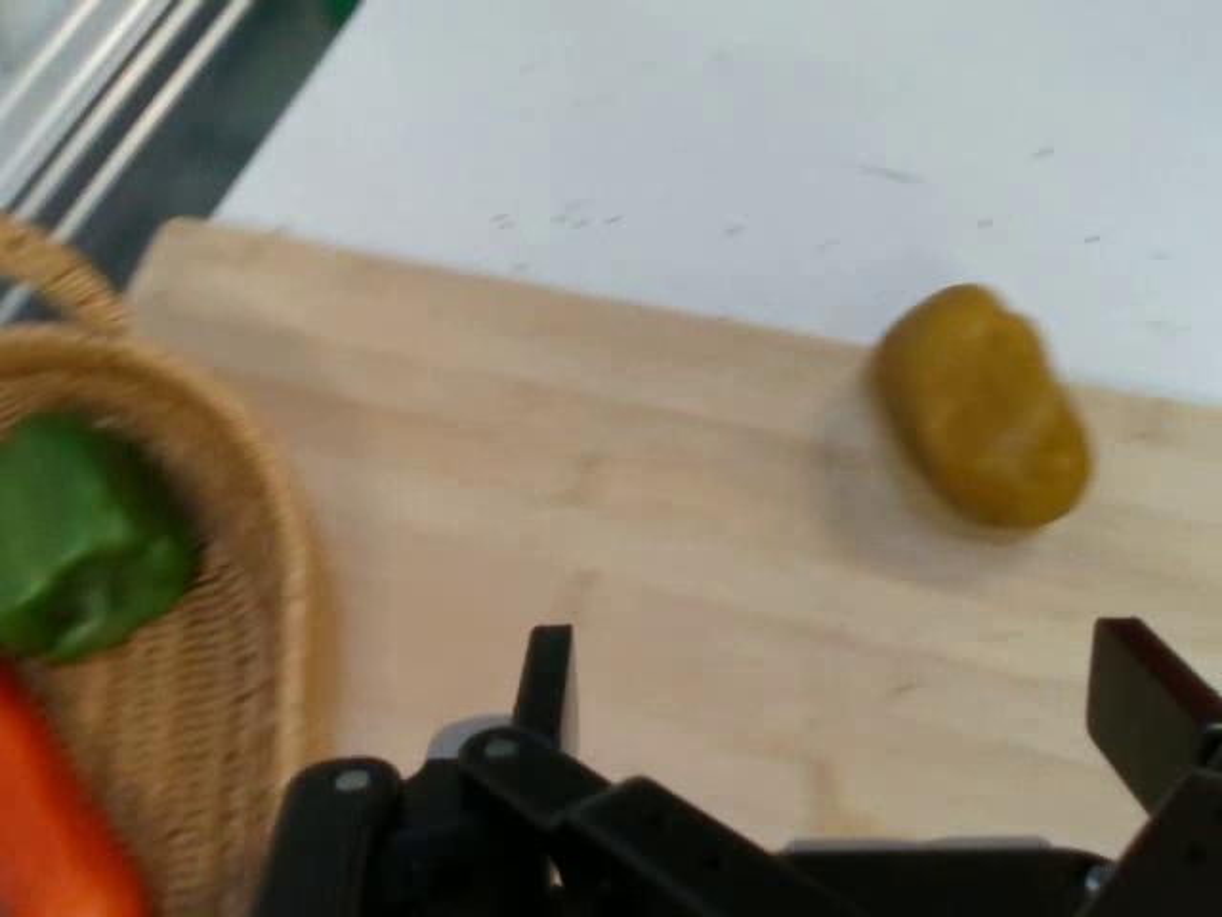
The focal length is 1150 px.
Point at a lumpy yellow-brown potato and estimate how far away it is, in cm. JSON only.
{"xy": [978, 405], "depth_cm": 40.3}
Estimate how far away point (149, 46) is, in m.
0.68
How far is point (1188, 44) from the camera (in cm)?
54.0
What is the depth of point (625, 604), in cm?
45.1
